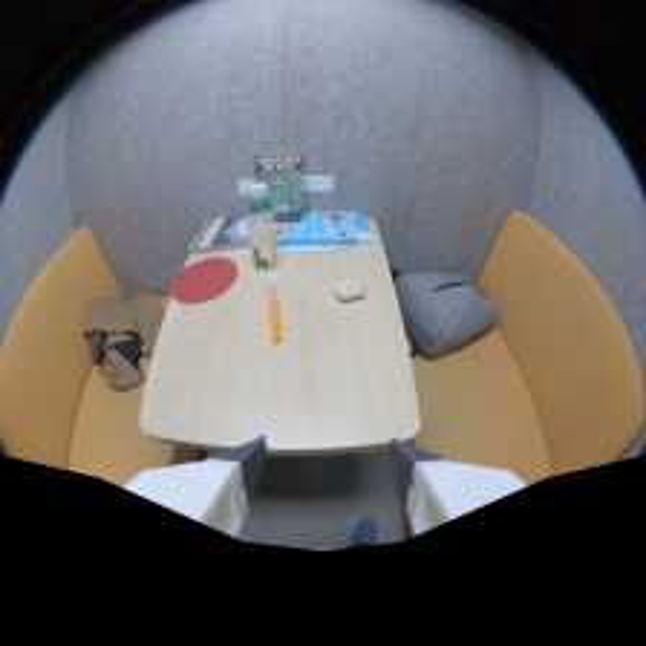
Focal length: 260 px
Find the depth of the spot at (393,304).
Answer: The distance between the camera and the spot at (393,304) comes out to 0.506 metres.
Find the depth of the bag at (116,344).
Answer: The distance between the camera and the bag at (116,344) comes out to 0.654 metres.
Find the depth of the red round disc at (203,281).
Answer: The distance between the camera and the red round disc at (203,281) comes out to 0.545 metres.
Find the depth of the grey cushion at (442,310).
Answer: The distance between the camera and the grey cushion at (442,310) comes out to 0.696 metres.
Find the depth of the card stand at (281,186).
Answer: The distance between the camera and the card stand at (281,186) comes out to 0.647 metres.
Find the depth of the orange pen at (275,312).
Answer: The distance between the camera and the orange pen at (275,312) comes out to 0.458 metres.
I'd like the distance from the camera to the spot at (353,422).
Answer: The distance between the camera and the spot at (353,422) comes out to 0.338 metres.
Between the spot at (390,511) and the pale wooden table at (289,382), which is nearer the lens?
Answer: Looking at the pale wooden table at (289,382) and the spot at (390,511), what sits nearer the lens is the pale wooden table at (289,382).
